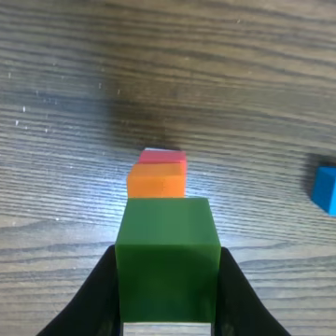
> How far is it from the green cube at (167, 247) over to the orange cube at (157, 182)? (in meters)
0.06 meters.
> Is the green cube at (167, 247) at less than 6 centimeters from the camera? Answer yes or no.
No.
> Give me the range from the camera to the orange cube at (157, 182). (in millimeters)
143 millimeters.
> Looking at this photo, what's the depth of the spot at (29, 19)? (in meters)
0.19 meters.
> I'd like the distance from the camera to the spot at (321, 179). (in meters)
0.21 meters.
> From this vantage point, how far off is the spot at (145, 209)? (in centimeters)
10 centimeters.
